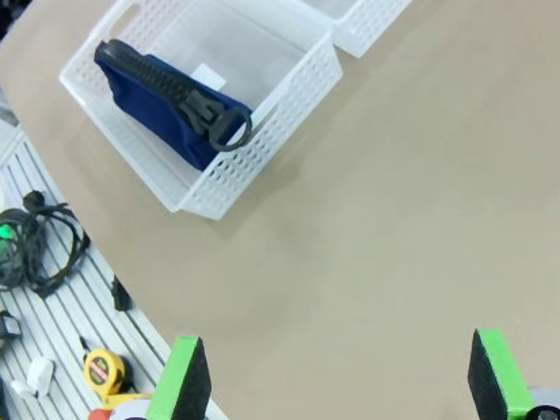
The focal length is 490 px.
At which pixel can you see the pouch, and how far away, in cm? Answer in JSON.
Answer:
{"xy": [168, 103], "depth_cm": 43.6}

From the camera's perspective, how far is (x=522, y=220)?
1.197ft

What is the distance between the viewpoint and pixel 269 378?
1.358 feet

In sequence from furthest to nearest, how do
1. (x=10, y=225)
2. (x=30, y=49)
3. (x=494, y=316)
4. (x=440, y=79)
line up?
(x=10, y=225), (x=30, y=49), (x=440, y=79), (x=494, y=316)

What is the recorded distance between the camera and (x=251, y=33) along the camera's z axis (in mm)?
539

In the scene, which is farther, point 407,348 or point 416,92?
point 416,92

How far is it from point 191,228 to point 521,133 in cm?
32.6

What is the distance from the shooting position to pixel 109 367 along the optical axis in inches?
23.87

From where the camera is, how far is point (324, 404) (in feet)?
1.270

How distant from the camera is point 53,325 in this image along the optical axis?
2.369ft

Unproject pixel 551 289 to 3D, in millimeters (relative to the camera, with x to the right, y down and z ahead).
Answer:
(209, 63, 339)

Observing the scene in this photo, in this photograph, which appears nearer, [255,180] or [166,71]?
[166,71]

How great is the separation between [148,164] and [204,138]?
85 millimetres

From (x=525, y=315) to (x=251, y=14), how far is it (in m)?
0.422

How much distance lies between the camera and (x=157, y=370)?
24.35 inches

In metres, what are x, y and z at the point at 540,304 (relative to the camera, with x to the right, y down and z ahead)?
(0.200, 0.074, 0.340)

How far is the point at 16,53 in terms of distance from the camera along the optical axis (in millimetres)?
772

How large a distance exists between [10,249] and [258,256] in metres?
0.568
